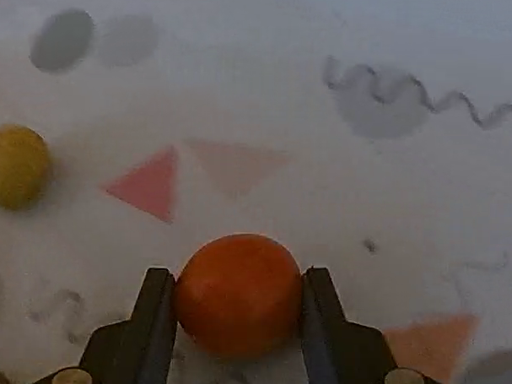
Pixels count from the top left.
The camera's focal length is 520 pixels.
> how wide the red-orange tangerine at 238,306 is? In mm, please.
27 mm
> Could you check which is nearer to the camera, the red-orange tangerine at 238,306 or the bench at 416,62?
The red-orange tangerine
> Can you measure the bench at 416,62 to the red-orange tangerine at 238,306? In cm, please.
10.8 cm
